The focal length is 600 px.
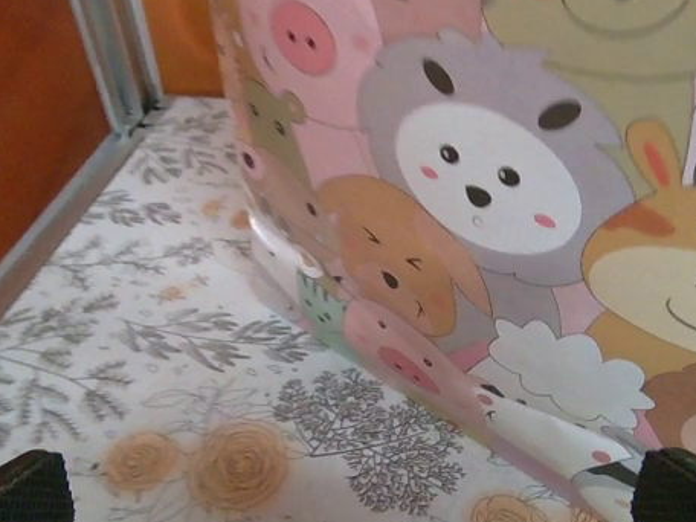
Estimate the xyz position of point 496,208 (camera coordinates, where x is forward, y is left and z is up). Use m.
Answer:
(0.147, -0.036, 0.013)

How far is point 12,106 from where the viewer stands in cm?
39.1

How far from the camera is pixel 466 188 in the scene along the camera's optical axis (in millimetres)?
150

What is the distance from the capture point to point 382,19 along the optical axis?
5.34 inches

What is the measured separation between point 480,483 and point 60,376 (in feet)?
0.64

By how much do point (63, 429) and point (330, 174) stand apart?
166 millimetres

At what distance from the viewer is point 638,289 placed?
13.5cm

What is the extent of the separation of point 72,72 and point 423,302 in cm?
38.2

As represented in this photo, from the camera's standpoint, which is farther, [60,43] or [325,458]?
[60,43]

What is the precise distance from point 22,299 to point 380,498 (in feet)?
0.71

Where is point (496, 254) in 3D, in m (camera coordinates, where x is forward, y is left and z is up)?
(0.157, -0.039, 0.002)

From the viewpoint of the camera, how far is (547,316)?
6.24 inches

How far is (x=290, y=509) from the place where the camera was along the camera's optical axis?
0.22 metres

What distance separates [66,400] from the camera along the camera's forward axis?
263 mm

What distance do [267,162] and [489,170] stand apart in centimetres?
10.3

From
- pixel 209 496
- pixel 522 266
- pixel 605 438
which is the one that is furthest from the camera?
pixel 209 496

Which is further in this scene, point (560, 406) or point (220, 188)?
point (220, 188)

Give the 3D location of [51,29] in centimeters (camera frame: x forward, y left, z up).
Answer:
(42.3, 21.2, 16.5)

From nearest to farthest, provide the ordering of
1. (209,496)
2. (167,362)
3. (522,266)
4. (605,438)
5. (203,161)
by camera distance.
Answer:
1. (522,266)
2. (605,438)
3. (209,496)
4. (167,362)
5. (203,161)

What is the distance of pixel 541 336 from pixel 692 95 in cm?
7.9

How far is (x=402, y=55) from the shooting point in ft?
0.46

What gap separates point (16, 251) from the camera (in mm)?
405
